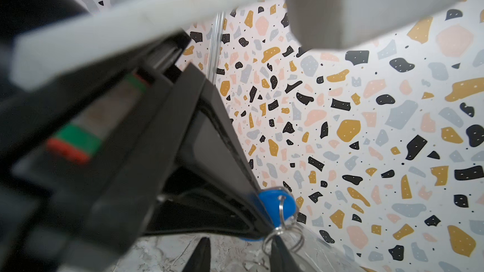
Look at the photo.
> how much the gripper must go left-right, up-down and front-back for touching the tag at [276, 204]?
2.0 cm to the right, then 1.4 cm up, then 1.1 cm forward.
